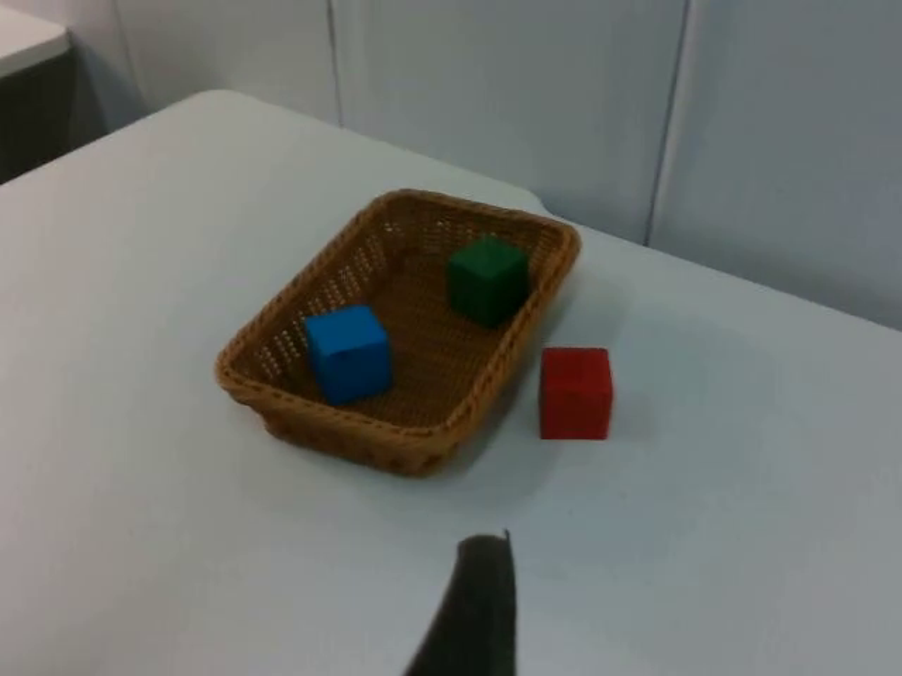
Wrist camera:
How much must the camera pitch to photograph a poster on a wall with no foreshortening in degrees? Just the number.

40

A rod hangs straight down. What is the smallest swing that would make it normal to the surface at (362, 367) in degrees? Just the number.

89

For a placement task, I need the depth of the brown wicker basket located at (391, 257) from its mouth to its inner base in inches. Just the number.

2.2

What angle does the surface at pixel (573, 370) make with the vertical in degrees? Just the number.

89

